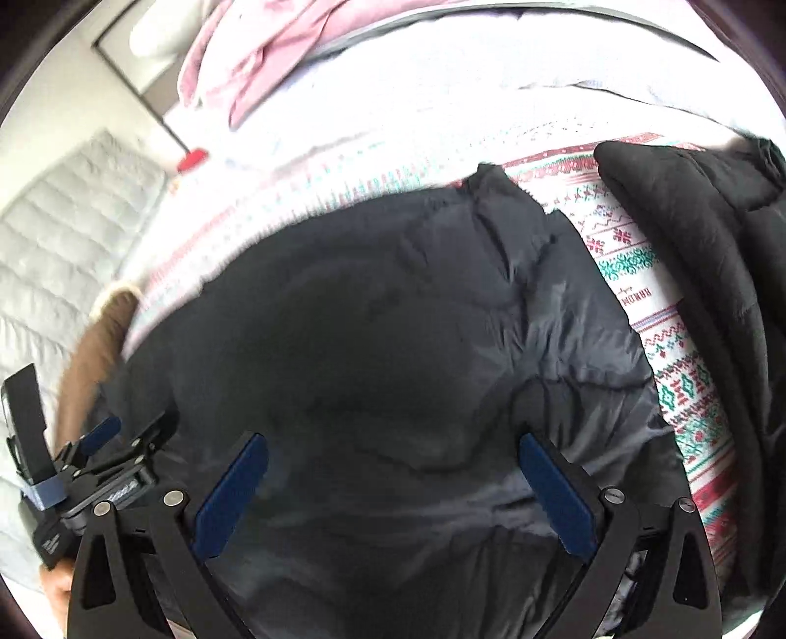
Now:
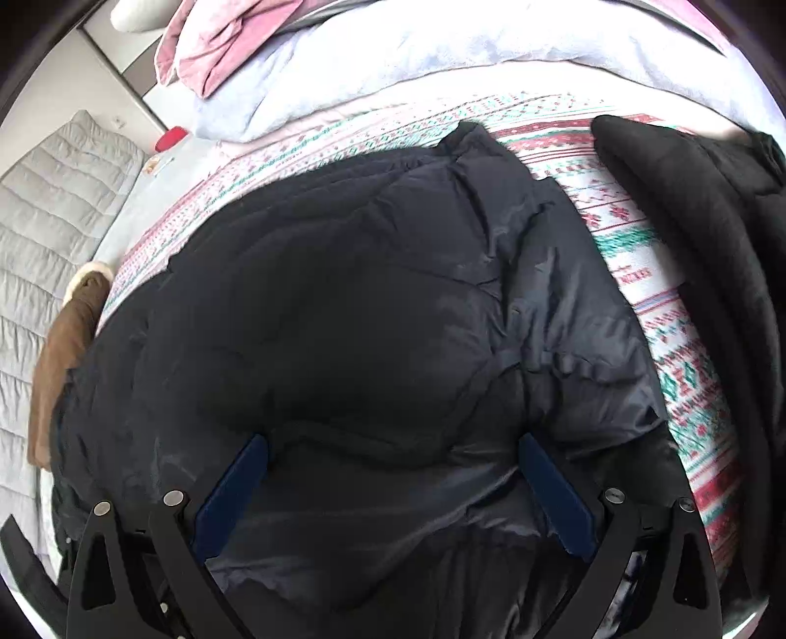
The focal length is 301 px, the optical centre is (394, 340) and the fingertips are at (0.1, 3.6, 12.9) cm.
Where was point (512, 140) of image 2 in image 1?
[524, 170]
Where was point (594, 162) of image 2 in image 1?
[599, 187]
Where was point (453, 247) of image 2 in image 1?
[476, 276]
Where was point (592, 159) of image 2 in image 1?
[597, 185]
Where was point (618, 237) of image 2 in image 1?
[620, 261]
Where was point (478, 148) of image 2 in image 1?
[496, 189]
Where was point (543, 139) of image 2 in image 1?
[552, 167]
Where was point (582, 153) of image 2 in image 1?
[588, 179]
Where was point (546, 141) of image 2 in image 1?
[555, 169]
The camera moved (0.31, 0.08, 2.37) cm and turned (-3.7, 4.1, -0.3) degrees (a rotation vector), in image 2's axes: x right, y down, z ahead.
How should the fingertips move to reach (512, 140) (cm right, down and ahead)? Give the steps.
Match in image 1: (524, 170)
Lens distortion: too large to triangulate
Estimated depth ≈ 21.0 cm
Right of the camera ≈ 10.5 cm
Down from the camera ≈ -17.8 cm
From the fingertips = (right, down, depth) - fingertips = (10.5, -17.8, 21.0) - (0.1, 3.6, 12.9) = (10.4, -21.4, 8.1) cm
If I closed now, would that point be between the fingertips? no
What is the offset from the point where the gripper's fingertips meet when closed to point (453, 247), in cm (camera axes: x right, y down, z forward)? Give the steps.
Match in image 1: (476, 276)
Lens distortion: too large to triangulate
Estimated depth ≈ 14.2 cm
Right of the camera ≈ 2.9 cm
Down from the camera ≈ -4.6 cm
From the fingertips = (right, down, depth) - fingertips = (2.9, -4.6, 14.2) - (0.1, 3.6, 12.9) = (2.8, -8.2, 1.3) cm
If I closed now, would that point be between the fingertips? no
